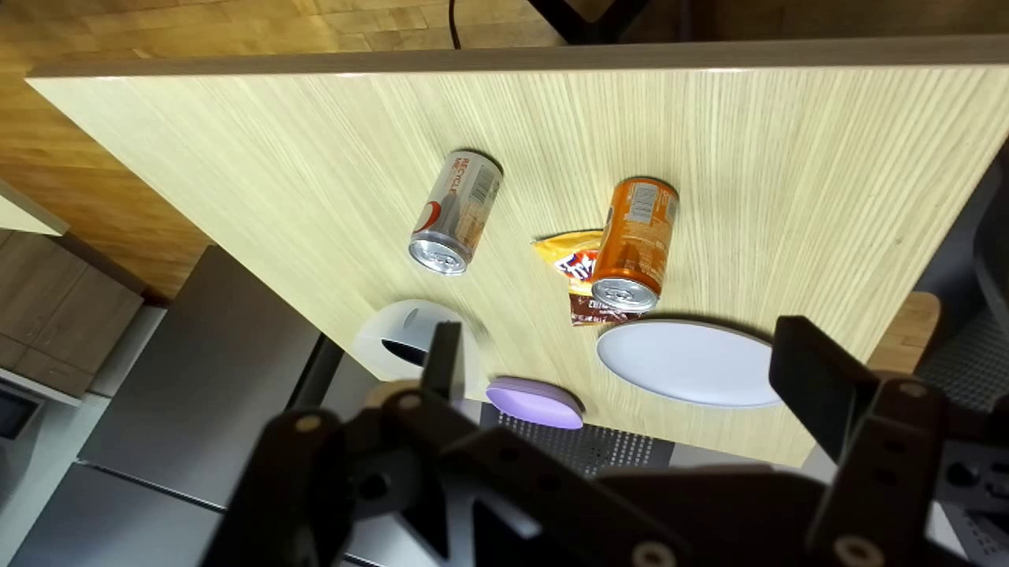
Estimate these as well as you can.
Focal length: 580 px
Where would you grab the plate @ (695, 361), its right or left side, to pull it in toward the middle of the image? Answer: left
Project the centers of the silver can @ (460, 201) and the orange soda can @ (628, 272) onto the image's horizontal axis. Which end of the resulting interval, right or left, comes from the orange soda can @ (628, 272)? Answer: right
